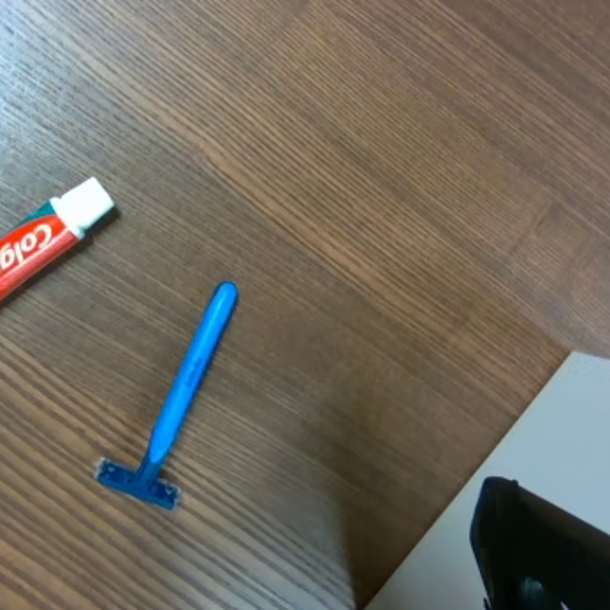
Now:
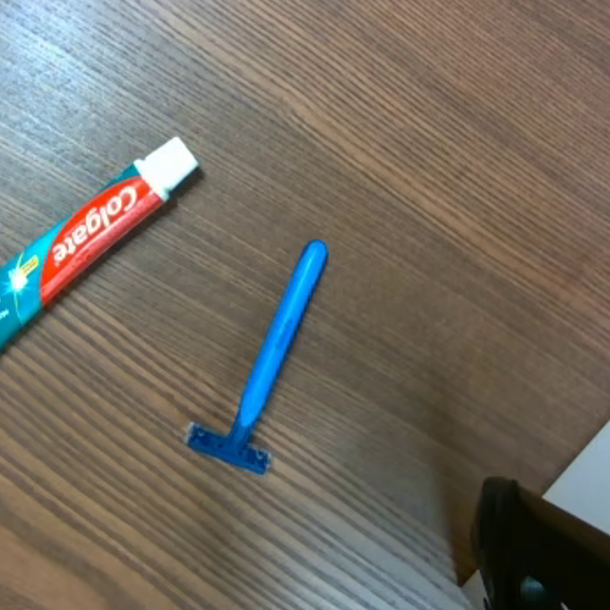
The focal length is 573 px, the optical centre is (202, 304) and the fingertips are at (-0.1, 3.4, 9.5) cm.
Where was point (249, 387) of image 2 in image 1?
[160, 422]
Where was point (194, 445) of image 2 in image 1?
[104, 481]
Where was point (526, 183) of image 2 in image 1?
[419, 235]
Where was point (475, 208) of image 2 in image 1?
[374, 256]
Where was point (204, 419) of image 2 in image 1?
[115, 454]
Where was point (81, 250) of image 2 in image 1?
out of view
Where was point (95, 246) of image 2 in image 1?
[8, 281]
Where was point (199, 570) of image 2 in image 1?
[107, 606]
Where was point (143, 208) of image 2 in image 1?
[57, 245]
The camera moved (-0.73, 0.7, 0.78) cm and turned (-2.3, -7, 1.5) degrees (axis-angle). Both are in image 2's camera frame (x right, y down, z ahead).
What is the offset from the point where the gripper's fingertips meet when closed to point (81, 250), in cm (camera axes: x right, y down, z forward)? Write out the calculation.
Same point in image 1: out of view, so can't triangulate
Estimated depth ~ 25.1 cm
Right of the camera = (x - centre x) * depth / focal length = (81 - 202) * 25.1 / 573 = -5.3 cm
Down from the camera = (y - centre y) * depth / focal length = (250 - 304) * 25.1 / 573 = -2.4 cm
From the fingertips = (right, down, depth) - fingertips = (-5.3, -2.4, 25.1) - (-0.1, 3.4, 9.5) = (-5.2, -5.8, 15.6) cm
Between the fingers? no
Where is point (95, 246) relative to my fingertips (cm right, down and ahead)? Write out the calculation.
Same point in image 1: (8, 281)
Lens distortion: small
With the camera's turn undone = (8, 281) rotated by (2.3, 7, -1.5) degrees = (82, 263)
Shift in y = 263 - 246 = 17 px
Pixels from centre = 263 - 304 = -41 px
Depth = (focal length * move down - pixels from centre * move ahead) / shift = (573 * 0.7 - (-41) * 0.78) / 17 = (401.1 - (-31.98)) / 17 = 433.08 / 17 = 25.5 cm
Right of the camera = (x - centre x) * depth / focal length = (95 - 202) * 25.5 / 573 = -4.8 cm
Down from the camera = (y - centre y) * depth / focal length = (246 - 304) * 25.5 / 573 = -2.6 cm
From the fingertips = (right, down, depth) - fingertips = (-4.8, -2.6, 25.5) - (-0.1, 3.4, 9.5) = (-4.7, -6.0, 16.0) cm
Between the fingers? no
